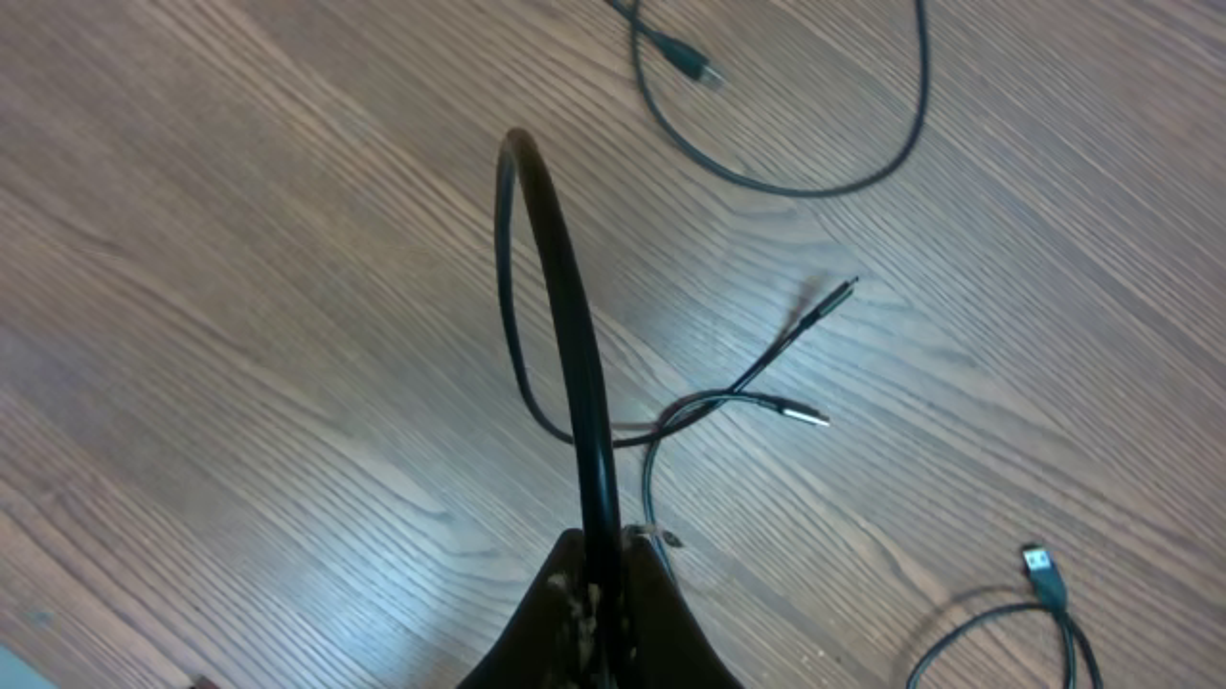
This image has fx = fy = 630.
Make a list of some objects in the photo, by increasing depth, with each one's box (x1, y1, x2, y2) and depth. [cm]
black cable: [640, 389, 828, 582]; 38.6 cm
black USB cable: [906, 545, 1103, 689]; 39.0 cm

